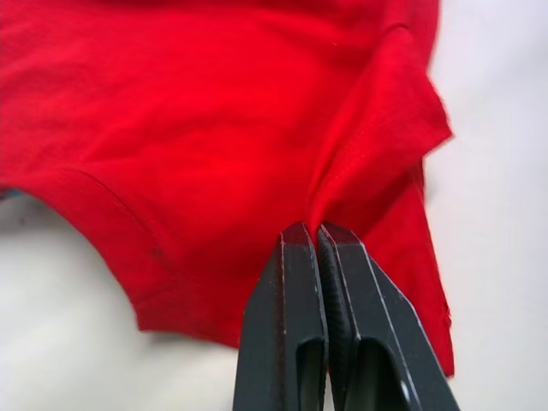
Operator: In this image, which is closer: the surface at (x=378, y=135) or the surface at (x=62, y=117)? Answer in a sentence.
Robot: Checking the surface at (x=378, y=135) against the surface at (x=62, y=117), the one with less depth is the surface at (x=378, y=135).
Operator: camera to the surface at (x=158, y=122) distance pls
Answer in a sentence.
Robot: Along the camera's viewing axis, the surface at (x=158, y=122) is 15.2 cm out.
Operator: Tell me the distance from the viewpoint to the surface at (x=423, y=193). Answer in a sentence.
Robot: Along the camera's viewing axis, the surface at (x=423, y=193) is 13.8 cm out.
